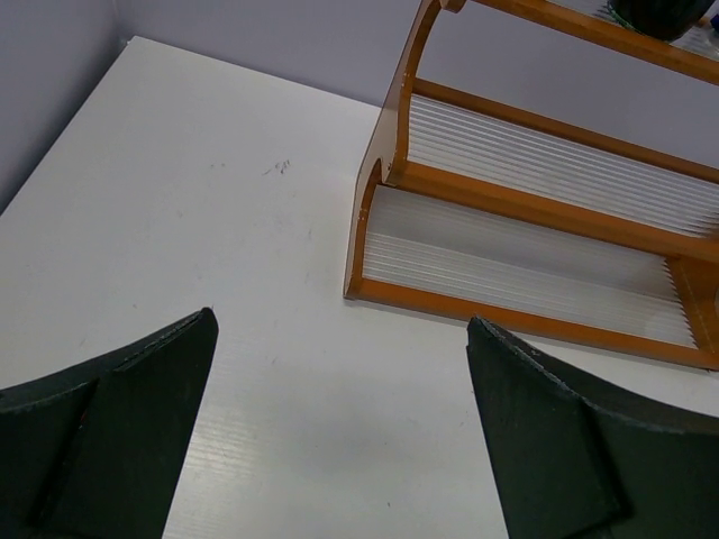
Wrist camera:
Query: I'd like the distance from the camera to the spot at 557,349. Roughly is fine.
Result: 519 mm
Query: I'd like the distance from the camera to the spot at 342,412. Roughly is fine.
Result: 413 mm
Query: I'd like the distance from the camera to the spot at 388,519. Roughly is fine.
Result: 375 mm
Query: I'd like the distance from the camera to the spot at 308,106. Roughly is fine.
Result: 623 mm
Query: I'd like the distance from the camera to the spot at 216,98. Roughly is fine.
Result: 585 mm
Query: I'd like the distance from the camera to the spot at 635,115. Roughly is fine.
Result: 642 mm
